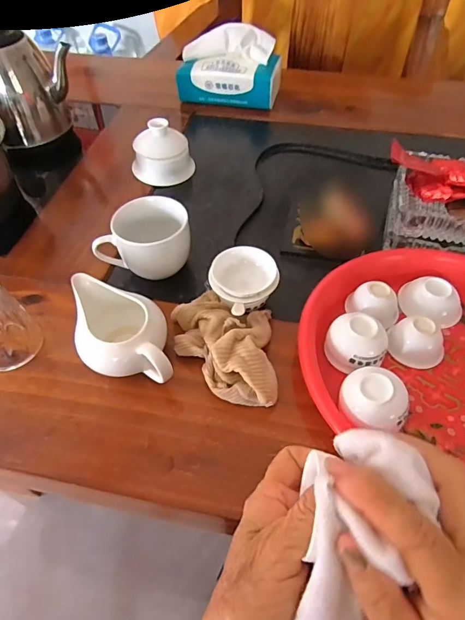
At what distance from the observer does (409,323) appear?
1.238ft

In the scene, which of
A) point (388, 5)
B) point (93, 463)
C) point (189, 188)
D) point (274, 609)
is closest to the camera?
point (274, 609)

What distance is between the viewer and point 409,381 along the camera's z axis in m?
0.372

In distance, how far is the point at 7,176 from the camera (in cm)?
52.2

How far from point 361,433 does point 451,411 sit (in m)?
0.187

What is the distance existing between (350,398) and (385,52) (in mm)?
1439

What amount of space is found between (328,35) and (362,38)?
186mm

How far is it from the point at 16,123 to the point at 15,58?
8.0cm

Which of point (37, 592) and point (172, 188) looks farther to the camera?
point (37, 592)

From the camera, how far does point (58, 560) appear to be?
2.980ft

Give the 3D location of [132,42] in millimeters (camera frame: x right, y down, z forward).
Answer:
(-401, -1077, 1673)

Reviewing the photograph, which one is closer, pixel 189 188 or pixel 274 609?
pixel 274 609

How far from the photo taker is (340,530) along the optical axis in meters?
0.192

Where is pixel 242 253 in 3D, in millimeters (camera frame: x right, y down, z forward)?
(9, -56, 411)

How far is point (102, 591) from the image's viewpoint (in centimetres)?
92.3

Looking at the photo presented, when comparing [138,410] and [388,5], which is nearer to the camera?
[138,410]

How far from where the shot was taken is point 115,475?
13.07 inches

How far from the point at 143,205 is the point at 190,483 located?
0.880 feet

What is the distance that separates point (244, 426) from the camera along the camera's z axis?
0.351 m

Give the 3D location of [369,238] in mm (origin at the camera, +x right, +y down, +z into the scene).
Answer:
(166, -87, 502)

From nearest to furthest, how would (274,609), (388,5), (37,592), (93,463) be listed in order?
(274,609) < (93,463) < (37,592) < (388,5)

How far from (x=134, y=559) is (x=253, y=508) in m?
0.913

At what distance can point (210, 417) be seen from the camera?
0.357m
